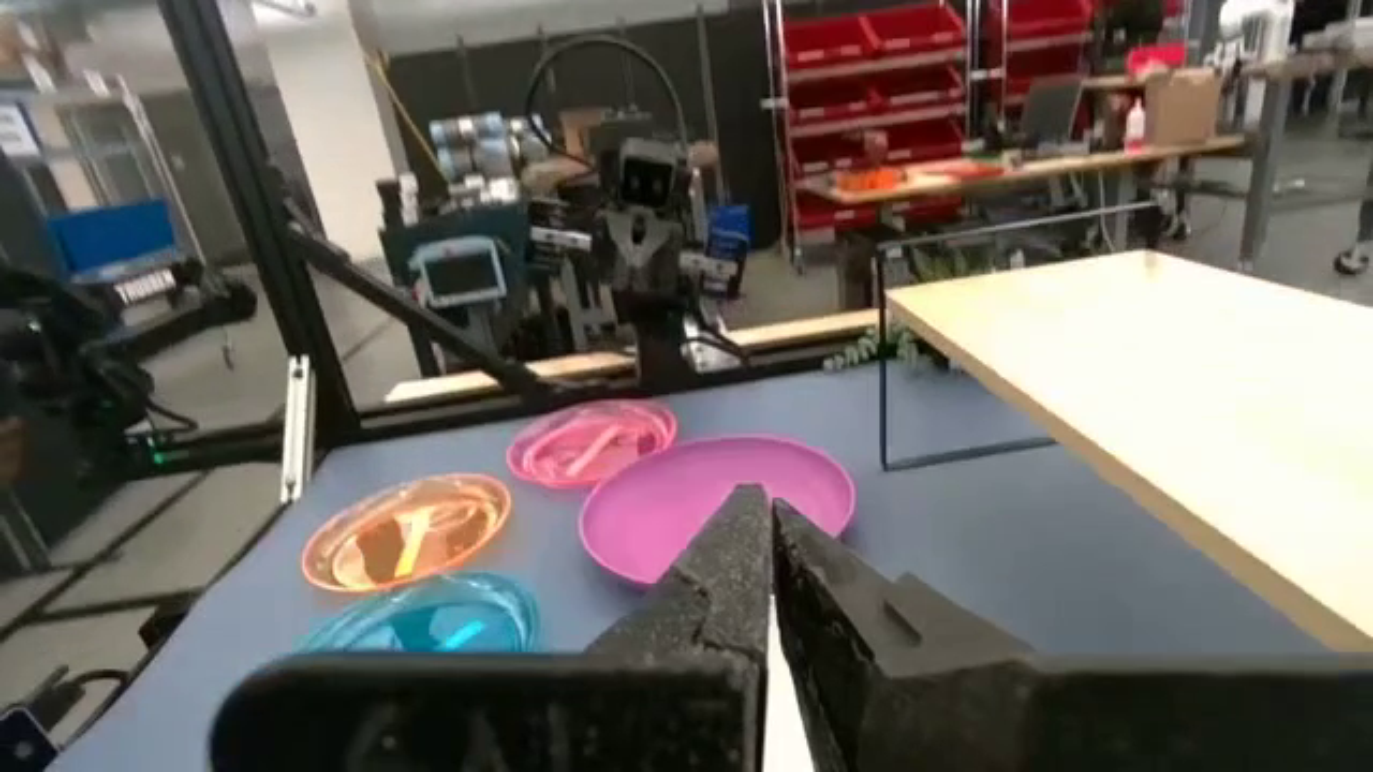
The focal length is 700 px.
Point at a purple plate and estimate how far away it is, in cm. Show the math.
Pixel: (646, 511)
Edges: (581, 536), (841, 468)
Apparent span = sqrt((841 - 581)^2 + (536 - 468)^2) = 269 px
Actual span: about 19.6 cm
Depth = focal length * actual span / apparent span = 700 * 19.6 / 269 = 51.0 cm
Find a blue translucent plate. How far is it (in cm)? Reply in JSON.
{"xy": [460, 612], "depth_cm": 44.9}
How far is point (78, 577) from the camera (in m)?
2.292
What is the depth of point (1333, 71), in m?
2.591
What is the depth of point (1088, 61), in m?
3.975
